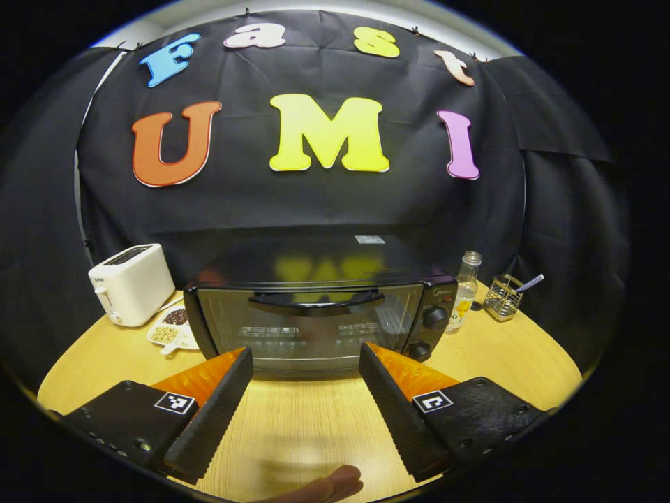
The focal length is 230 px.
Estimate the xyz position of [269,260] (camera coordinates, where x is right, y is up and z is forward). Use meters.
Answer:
(-0.087, -0.013, 0.290)

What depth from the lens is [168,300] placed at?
0.434 metres

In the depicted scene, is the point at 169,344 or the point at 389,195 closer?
the point at 169,344

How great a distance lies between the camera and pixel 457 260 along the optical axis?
0.690m

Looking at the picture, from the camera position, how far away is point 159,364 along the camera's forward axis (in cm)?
24.5

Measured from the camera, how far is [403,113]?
1.764 feet

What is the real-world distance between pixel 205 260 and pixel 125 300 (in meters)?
0.269

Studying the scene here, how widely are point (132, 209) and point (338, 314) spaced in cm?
67.1

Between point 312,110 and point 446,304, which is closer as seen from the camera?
point 446,304

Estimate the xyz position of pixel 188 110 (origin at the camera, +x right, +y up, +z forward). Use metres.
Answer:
(-0.398, 0.467, 0.406)

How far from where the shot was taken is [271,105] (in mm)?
471

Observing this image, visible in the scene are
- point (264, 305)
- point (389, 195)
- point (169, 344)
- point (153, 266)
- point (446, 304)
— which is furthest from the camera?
point (389, 195)

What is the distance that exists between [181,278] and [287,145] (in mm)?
518

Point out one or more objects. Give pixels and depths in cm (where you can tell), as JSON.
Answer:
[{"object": "wire holder", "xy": [502, 297]}, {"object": "handle", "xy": [316, 302], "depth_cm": 20.0}, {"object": "black electric oven", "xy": [310, 328]}, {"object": "clear bottle", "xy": [465, 286]}, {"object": "white toaster", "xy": [132, 283], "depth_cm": 30.1}]

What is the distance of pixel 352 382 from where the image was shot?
27.6cm

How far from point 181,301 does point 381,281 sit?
48.5 centimetres

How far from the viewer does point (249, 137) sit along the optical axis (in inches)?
18.87

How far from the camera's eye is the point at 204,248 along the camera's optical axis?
1.716 feet
